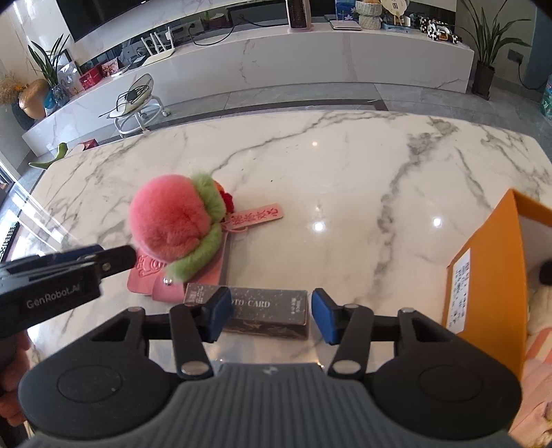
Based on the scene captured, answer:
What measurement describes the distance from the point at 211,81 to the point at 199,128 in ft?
3.56

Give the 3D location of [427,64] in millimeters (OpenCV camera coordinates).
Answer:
(836, -904, 985)

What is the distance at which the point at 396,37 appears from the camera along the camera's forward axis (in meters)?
0.91

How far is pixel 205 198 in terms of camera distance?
207 millimetres

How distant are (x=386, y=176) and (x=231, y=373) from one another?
0.29m

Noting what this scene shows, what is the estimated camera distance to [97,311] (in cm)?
24.3

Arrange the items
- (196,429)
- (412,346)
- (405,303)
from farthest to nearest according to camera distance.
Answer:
(405,303) > (412,346) > (196,429)

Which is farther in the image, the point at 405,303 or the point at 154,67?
the point at 154,67

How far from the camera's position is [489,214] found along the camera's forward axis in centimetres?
22.8

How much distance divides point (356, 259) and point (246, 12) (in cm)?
155.9

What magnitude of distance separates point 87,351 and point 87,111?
1.99m

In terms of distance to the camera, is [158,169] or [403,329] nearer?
[403,329]

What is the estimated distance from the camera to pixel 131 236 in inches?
11.52

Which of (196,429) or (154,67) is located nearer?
(196,429)

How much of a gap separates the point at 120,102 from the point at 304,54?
998mm

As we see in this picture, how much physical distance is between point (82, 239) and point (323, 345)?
352 mm

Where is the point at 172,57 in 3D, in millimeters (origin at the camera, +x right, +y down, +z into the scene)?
(-540, -948, 1086)

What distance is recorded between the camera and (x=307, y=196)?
281mm

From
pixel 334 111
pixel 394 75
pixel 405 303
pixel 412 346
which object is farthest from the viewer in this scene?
pixel 394 75

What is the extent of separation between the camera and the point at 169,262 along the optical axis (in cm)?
20.3

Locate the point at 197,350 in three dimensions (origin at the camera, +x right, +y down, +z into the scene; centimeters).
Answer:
(-2.1, 3.3, 6.5)

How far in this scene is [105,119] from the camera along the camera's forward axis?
1.39m

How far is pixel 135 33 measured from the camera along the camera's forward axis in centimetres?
110.7
